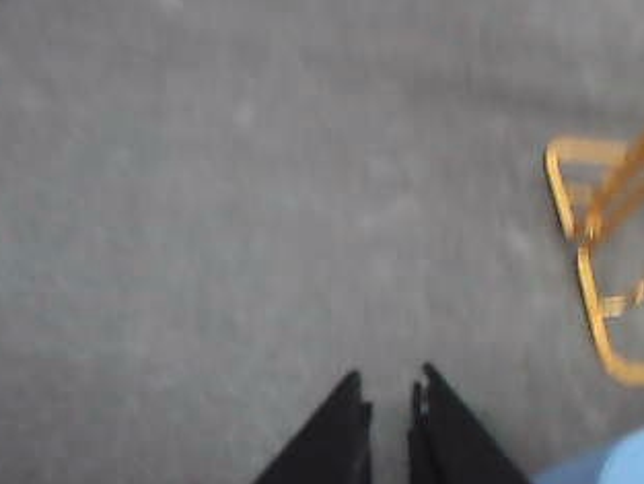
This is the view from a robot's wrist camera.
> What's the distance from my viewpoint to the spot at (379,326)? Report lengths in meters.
0.392 m
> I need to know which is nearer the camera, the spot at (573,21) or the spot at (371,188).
The spot at (371,188)
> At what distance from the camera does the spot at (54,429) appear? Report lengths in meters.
0.338 m
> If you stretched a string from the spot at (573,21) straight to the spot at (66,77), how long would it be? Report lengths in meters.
0.292 m
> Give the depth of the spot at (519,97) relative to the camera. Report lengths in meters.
0.492 m
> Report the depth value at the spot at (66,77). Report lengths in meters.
0.425 m
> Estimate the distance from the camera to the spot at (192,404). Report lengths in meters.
0.354 m
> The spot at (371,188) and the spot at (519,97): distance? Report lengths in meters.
0.115 m
